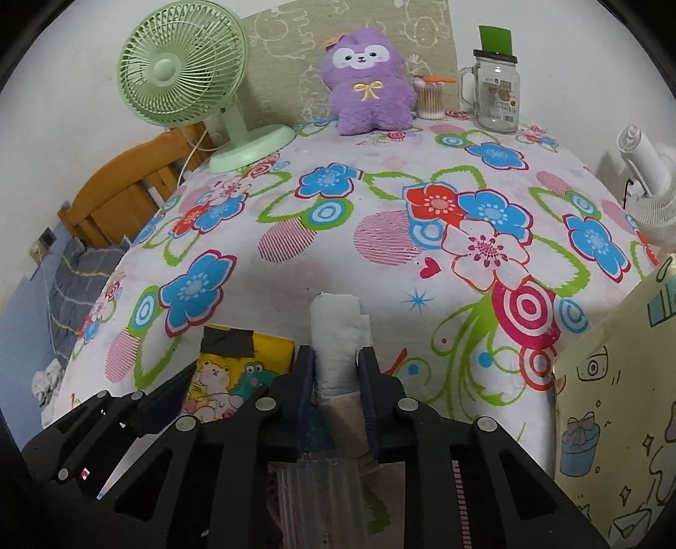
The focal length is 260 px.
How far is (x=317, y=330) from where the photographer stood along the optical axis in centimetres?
12.9

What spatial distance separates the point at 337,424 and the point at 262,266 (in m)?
0.142

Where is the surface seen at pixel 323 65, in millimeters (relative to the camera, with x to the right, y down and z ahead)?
(-21, -380, 320)

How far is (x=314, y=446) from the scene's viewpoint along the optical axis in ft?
0.334

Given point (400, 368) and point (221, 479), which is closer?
point (221, 479)

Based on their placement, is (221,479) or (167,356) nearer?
(221,479)

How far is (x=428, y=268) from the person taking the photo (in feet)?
0.549

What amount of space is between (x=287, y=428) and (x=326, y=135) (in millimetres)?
428

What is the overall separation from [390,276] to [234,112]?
16.05 inches

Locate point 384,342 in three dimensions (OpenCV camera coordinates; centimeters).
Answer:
(2.7, 3.0, 14.3)

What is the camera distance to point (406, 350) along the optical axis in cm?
13.7

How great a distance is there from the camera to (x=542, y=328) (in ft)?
0.398

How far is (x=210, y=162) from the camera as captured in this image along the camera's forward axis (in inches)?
15.98

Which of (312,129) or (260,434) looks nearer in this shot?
(260,434)

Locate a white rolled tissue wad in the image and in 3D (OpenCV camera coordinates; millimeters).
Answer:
(338, 334), at (1, 22, 127)

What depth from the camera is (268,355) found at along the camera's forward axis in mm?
128

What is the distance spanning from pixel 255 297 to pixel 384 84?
0.356m

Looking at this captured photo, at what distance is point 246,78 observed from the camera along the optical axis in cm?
38.4

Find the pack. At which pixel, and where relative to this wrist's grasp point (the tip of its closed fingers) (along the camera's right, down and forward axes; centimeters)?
(237,376), offset (-5.0, 0.6, -1.2)

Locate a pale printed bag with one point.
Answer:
(617, 401)
